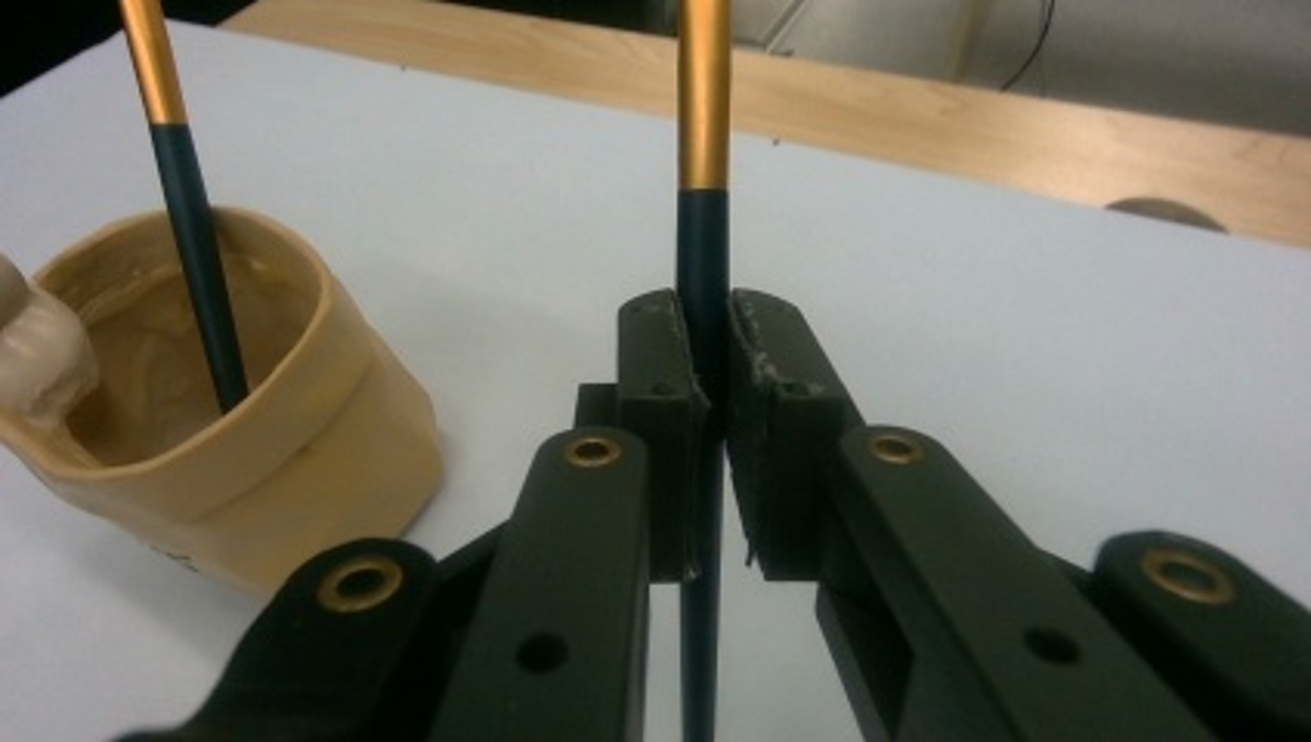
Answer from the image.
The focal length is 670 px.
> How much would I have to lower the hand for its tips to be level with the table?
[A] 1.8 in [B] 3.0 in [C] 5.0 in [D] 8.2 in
B
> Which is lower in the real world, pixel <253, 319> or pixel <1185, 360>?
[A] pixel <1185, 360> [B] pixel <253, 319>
A
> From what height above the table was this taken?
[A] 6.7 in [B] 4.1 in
A
